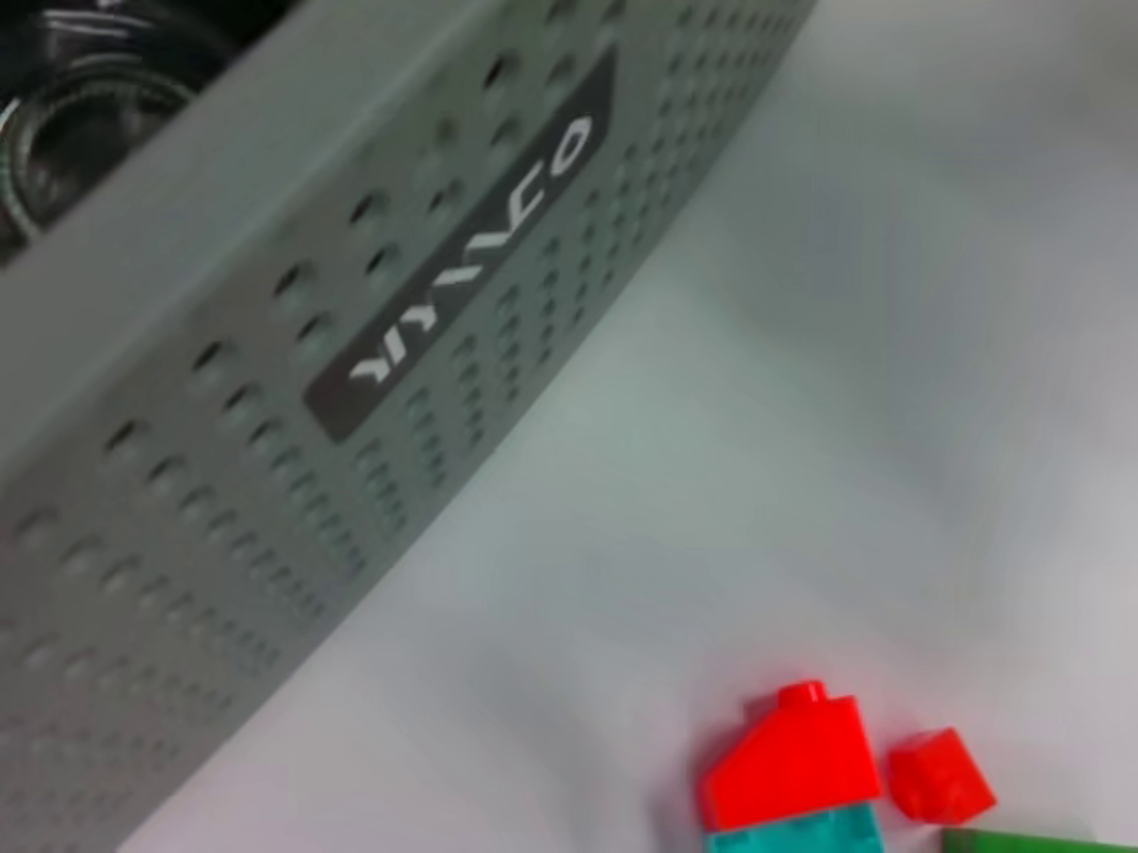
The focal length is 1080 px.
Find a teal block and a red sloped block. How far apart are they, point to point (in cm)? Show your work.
Teal block: at (811, 827), depth ≈ 20.6 cm
Red sloped block: at (804, 763), depth ≈ 20.6 cm
Gap in the image plane ≈ 1.2 cm
Depth gap = 20.6 - 20.6 = 0.0 cm
Straight-line distance = √(gap in the image plane² + depth gap²) = √(1.2² + 0.0²) = 1.2 cm
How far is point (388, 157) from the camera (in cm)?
9.9
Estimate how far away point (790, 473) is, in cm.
23.6
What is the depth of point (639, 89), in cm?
15.0
